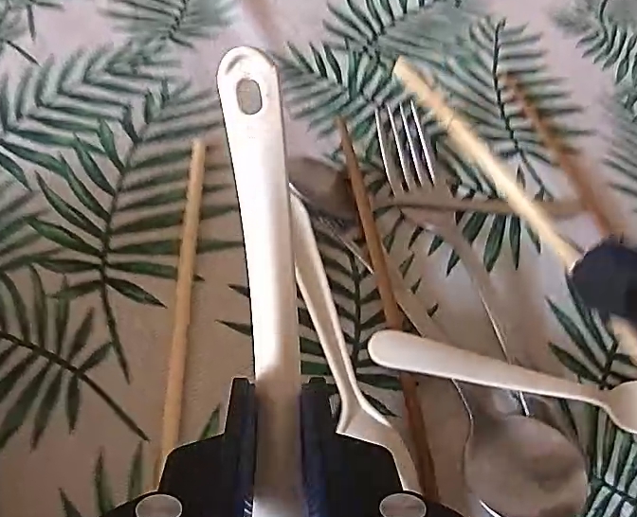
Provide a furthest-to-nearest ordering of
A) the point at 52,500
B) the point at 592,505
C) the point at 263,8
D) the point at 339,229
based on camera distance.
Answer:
the point at 263,8
the point at 339,229
the point at 592,505
the point at 52,500

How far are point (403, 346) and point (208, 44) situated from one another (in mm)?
192

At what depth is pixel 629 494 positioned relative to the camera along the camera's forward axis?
19.6cm

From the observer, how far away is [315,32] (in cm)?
30.8

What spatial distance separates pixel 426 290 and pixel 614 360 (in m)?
0.091

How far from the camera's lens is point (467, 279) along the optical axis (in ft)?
0.781

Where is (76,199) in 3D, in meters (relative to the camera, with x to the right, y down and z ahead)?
(-0.104, -0.026, 0.236)

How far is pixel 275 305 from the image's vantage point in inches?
5.16

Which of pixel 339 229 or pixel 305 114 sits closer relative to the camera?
pixel 339 229

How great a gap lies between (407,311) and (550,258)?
77 mm

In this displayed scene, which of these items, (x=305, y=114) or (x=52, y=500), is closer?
(x=52, y=500)

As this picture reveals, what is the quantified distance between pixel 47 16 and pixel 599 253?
31.3 cm

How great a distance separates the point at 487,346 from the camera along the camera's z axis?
0.730ft

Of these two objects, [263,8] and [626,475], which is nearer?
[626,475]

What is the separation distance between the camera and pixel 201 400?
20.0cm

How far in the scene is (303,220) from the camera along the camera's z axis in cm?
23.9

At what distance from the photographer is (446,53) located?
313mm

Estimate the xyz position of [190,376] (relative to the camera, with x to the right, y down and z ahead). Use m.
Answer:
(-0.046, 0.043, 0.203)

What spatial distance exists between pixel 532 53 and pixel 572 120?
0.056 m

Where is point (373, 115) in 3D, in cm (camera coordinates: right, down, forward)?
(2.7, -7.0, 27.9)

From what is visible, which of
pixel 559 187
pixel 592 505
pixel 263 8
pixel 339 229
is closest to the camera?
pixel 592 505

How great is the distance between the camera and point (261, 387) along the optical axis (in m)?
0.125

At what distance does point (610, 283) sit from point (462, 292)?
3.34 inches
